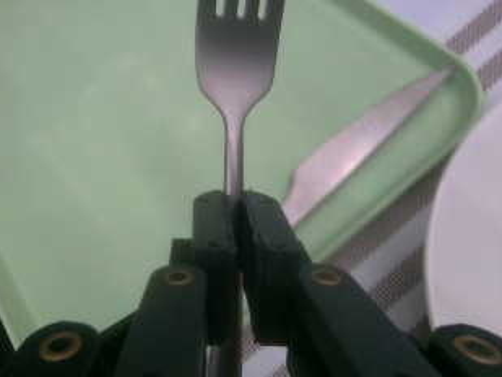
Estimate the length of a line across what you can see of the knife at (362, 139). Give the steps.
True size ≈ 2.0 cm
Edges: (348, 125), (374, 152)
Apparent size = √((374 - 348)² + (152 - 125)²) = 37 px
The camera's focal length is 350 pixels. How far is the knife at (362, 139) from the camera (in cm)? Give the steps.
Depth = focal length · true size / apparent size = 350 · 2.0 / 37 = 18.9 cm
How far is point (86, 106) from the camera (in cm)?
23.5
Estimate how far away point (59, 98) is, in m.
0.24
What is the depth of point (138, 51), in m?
0.24
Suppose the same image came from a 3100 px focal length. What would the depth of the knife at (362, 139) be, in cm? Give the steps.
Depth = focal length · true size / apparent size = 3100 · 2.0 / 37 = 167.6 cm
